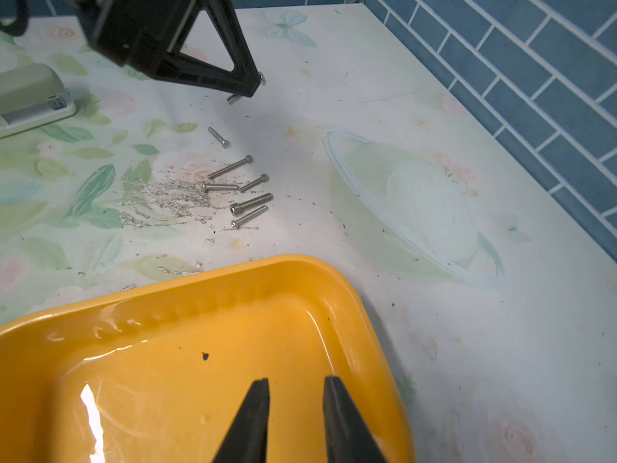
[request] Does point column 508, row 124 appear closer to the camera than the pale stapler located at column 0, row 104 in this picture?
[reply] No
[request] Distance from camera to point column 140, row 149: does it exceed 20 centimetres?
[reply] Yes
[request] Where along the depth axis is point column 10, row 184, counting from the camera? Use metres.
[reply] 0.228 metres
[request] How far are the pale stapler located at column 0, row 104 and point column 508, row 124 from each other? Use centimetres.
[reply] 68.3 centimetres
